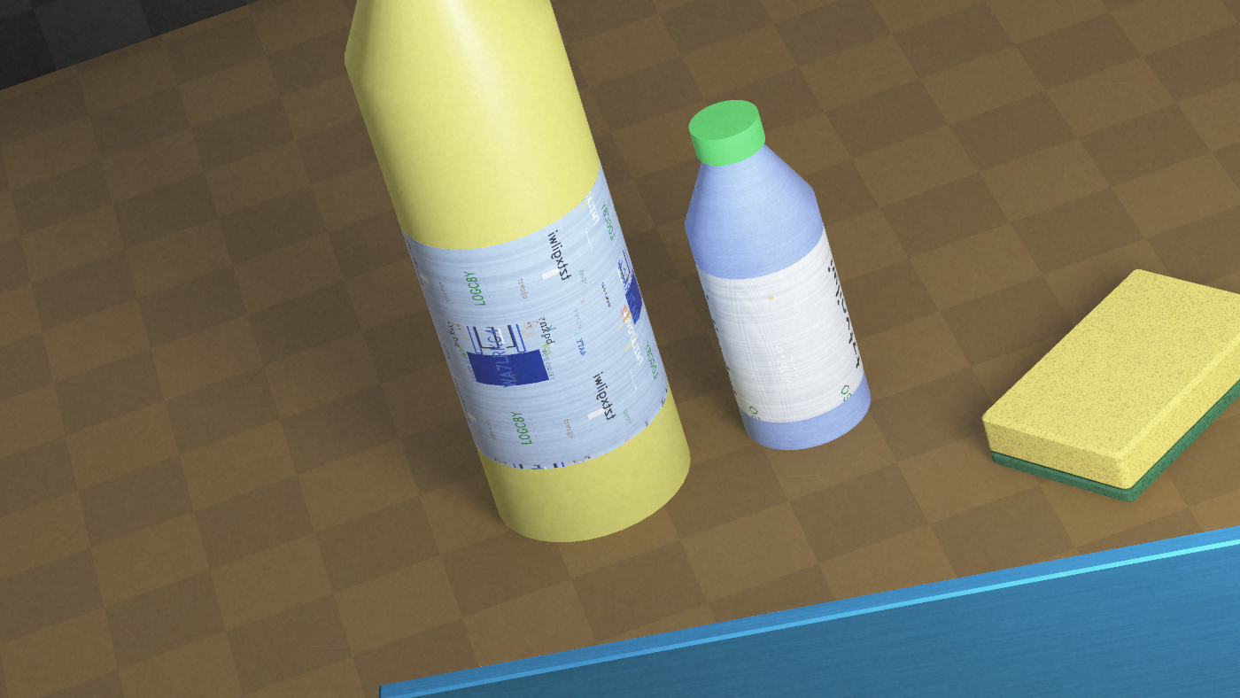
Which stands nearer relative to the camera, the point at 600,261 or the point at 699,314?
the point at 600,261

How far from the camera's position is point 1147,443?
179.8 centimetres

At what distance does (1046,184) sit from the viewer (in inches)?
79.24

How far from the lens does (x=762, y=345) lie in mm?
1862

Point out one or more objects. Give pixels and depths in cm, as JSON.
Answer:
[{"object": "sponge", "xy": [1123, 388], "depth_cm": 182.3}]

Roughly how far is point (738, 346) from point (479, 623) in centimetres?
16.2

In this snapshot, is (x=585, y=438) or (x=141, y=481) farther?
(x=141, y=481)

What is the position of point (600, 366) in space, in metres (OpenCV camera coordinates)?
(-0.008, 0.007, 1.837)

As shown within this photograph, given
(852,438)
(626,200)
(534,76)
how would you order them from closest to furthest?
1. (534,76)
2. (852,438)
3. (626,200)

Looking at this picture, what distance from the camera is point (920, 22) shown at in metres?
2.161

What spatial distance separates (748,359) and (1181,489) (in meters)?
0.197

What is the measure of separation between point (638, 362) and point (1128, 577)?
1.561 feet

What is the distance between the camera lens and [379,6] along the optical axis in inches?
69.19

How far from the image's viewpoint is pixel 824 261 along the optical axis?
1857 millimetres

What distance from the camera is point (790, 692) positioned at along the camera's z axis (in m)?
1.445

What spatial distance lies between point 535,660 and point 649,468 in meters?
0.436

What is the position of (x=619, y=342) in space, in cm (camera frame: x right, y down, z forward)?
(0.0, -0.3, 184.0)

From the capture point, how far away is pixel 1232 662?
1.436m
